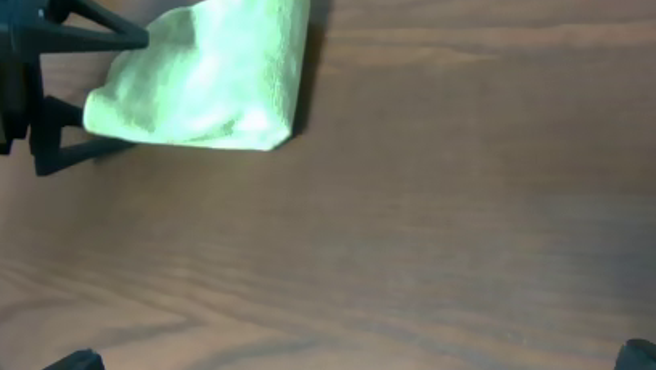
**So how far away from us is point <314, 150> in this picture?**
approx. 342 mm

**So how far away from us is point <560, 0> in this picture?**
approx. 306 mm

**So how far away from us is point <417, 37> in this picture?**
approx. 342 mm

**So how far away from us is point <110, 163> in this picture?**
approx. 428 mm

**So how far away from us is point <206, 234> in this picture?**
approx. 352 mm

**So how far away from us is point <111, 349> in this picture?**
approx. 346 mm

